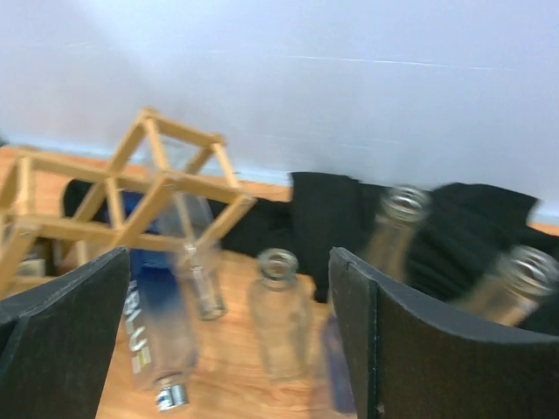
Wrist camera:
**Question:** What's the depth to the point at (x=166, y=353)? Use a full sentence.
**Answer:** The point at (x=166, y=353) is at a depth of 40.3 centimetres.

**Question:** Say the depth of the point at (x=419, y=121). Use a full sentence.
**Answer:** Looking through the camera, the point at (x=419, y=121) is about 55.0 centimetres away.

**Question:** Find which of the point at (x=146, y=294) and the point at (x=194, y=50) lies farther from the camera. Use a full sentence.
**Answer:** Of the point at (x=146, y=294) and the point at (x=194, y=50), the more distant from the viewpoint is the point at (x=194, y=50).

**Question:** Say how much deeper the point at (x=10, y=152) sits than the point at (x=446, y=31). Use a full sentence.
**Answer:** The additional distance from the camera to the point at (x=10, y=152), beyond the point at (x=446, y=31), is 31.1 centimetres.

